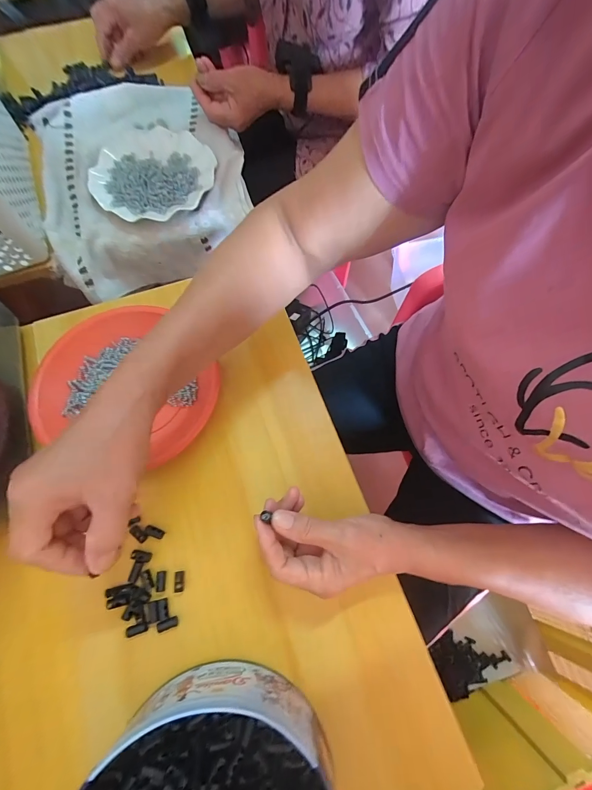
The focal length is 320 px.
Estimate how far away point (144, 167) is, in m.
0.485
